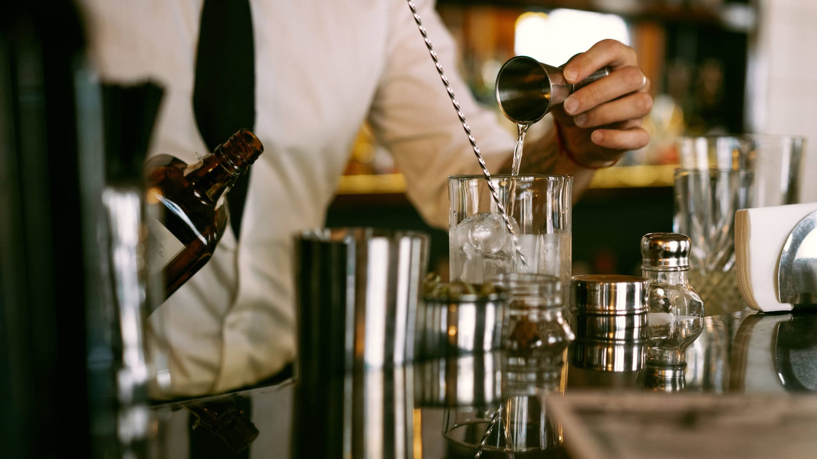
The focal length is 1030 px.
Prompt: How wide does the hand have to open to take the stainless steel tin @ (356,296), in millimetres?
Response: ~99 millimeters.

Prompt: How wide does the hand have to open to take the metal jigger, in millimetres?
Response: ~50 millimeters.

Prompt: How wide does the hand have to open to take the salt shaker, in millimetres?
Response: ~38 millimeters.

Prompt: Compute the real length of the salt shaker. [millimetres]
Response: ~101 millimeters.

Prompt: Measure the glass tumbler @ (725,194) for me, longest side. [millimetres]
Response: ~167 millimeters.

